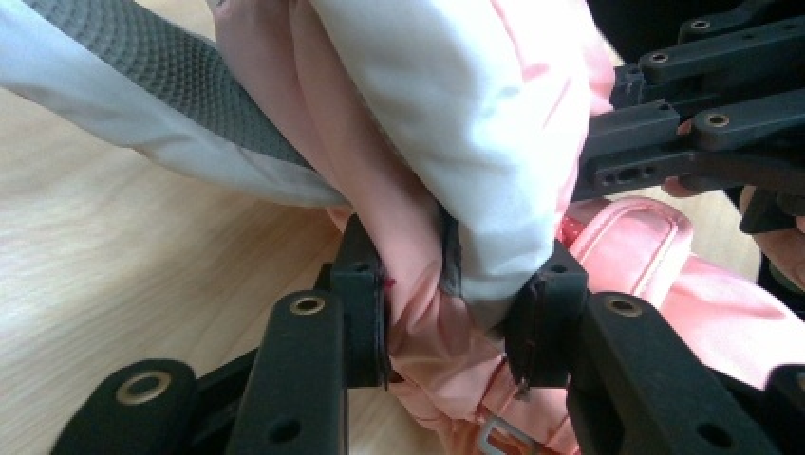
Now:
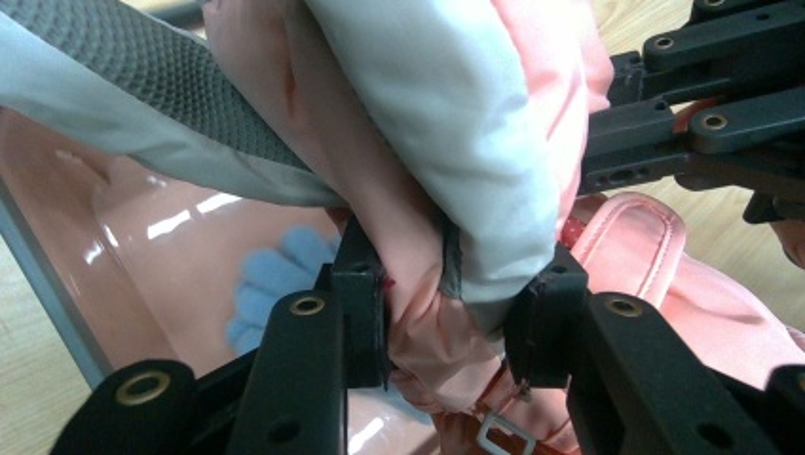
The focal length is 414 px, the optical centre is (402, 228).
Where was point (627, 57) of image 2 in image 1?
moved
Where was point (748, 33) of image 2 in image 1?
moved
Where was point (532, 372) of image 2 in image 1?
on the gripper
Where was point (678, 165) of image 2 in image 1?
on the gripper
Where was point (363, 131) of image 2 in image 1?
moved
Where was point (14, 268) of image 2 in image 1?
out of view
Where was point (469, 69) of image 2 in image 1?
moved
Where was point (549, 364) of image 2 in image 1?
on the gripper
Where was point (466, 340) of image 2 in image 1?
moved
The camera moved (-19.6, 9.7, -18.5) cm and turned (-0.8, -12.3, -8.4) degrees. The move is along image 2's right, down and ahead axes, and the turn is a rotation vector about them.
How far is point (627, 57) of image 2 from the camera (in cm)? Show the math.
In image 1: it moved, so can't triangulate
Depth by eye ≈ 11.6 cm
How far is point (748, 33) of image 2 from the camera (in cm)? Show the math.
In image 1: it moved, so can't triangulate
Depth by eye ≈ 10.9 cm
